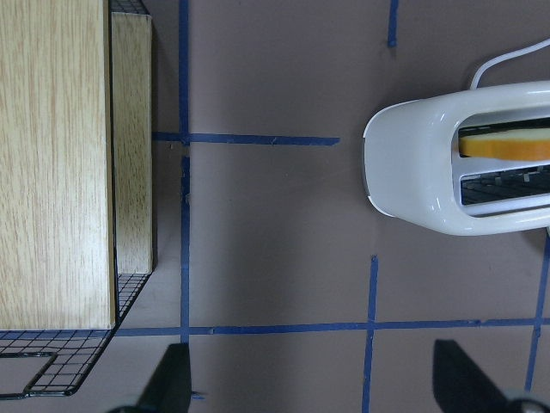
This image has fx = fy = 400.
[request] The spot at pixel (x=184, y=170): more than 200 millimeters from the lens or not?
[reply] Yes.
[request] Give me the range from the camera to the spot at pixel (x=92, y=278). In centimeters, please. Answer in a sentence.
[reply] In camera coordinates, the spot at pixel (x=92, y=278) has a depth of 29.7 centimeters.
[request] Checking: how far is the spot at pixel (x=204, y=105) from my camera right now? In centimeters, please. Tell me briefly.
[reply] The spot at pixel (x=204, y=105) sits 46.1 centimeters from the camera.
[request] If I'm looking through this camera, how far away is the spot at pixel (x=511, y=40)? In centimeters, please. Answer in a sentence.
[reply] The camera sees the spot at pixel (x=511, y=40) at a depth of 49.2 centimeters.
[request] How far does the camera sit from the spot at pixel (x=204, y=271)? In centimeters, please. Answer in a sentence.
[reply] Along the camera's viewing axis, the spot at pixel (x=204, y=271) is 48.9 centimeters out.
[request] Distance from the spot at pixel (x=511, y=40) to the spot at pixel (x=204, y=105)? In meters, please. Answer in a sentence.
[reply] The spot at pixel (x=511, y=40) lies at a distance from the spot at pixel (x=204, y=105) of about 0.386 meters.
